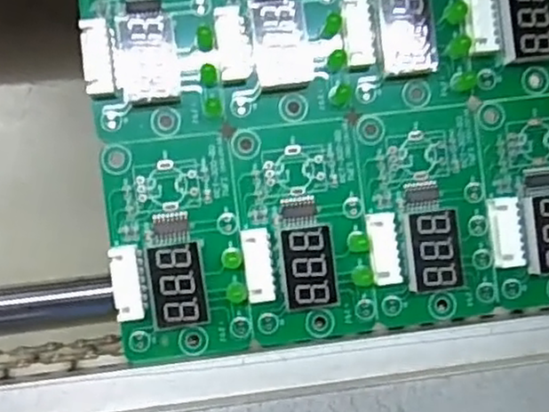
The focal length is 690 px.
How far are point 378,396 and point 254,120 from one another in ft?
0.279

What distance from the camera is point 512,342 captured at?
19.7cm

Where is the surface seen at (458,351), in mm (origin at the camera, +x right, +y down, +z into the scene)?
(53, 42, 197)

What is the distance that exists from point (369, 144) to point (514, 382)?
0.078m

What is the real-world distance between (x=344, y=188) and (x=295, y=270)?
0.029 m

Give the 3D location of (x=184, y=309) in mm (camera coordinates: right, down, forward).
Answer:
(-25, 28, 189)

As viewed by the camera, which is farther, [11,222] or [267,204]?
[11,222]

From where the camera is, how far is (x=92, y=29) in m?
0.191

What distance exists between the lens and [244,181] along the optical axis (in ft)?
0.650

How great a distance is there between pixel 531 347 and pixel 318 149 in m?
0.084

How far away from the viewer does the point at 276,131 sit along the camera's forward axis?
0.199m

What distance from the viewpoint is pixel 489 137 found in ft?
0.672

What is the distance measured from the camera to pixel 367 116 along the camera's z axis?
202 millimetres

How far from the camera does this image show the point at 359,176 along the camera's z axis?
201mm

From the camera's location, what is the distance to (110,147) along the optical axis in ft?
0.637

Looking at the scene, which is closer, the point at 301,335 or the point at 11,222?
the point at 301,335

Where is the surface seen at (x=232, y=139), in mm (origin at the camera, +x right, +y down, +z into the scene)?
(-12, -19, 198)

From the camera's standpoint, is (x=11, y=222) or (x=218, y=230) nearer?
(x=218, y=230)

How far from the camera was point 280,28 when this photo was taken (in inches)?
7.86

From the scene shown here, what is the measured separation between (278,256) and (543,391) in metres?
0.083
